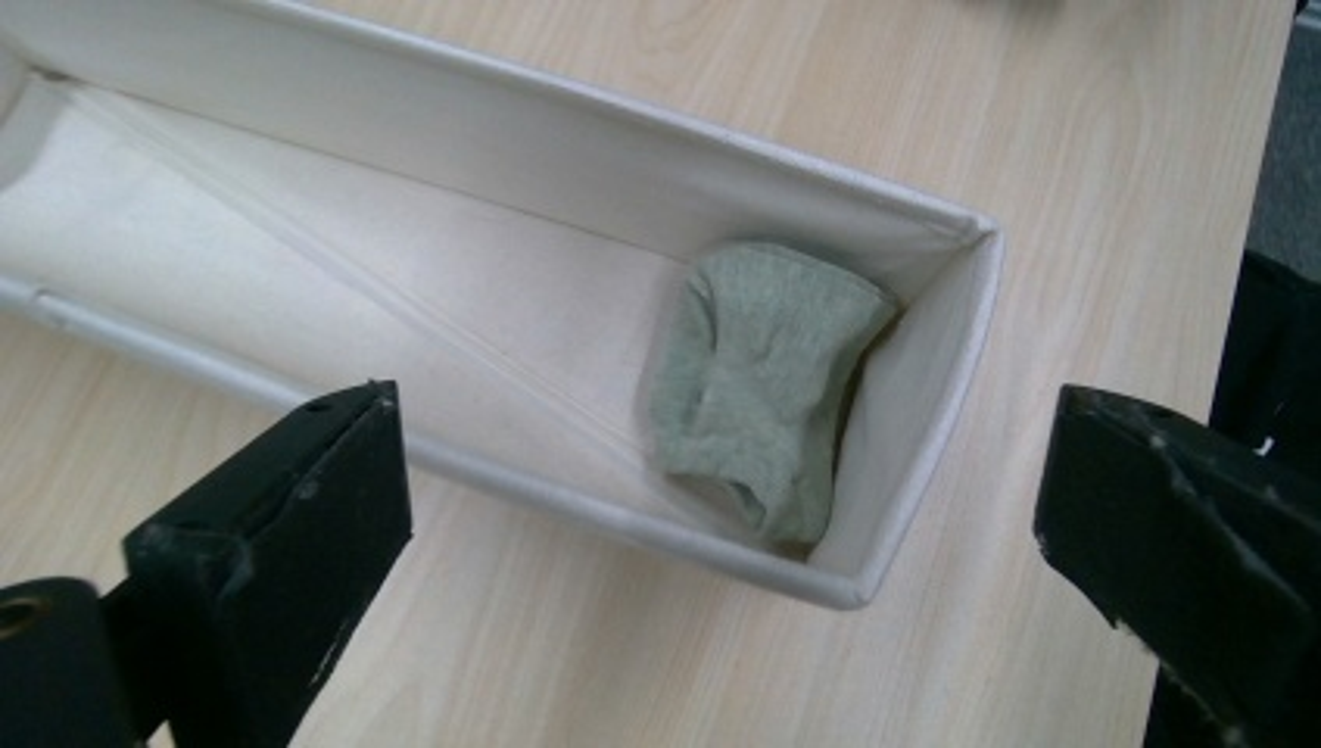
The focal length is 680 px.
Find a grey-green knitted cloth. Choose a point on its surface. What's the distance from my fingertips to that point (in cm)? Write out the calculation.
Where the fingertips would meet: at (718, 419), depth ≈ 11.4 cm
Grey-green knitted cloth: at (783, 319), depth ≈ 19.8 cm
Ahead = object depth − fingertip depth = 19.8 − 11.4 = 8.4 cm
Right of the fingertips ≈ 2.6 cm
Down from the fingertips ≈ -2.4 cm
Distance = √(ahead² + right² + down²) = √(8.4² + 2.6² + (-2.4)²) = 9.1 cm
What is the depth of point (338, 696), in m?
0.24
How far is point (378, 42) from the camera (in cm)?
19.0
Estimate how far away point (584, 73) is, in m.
0.30
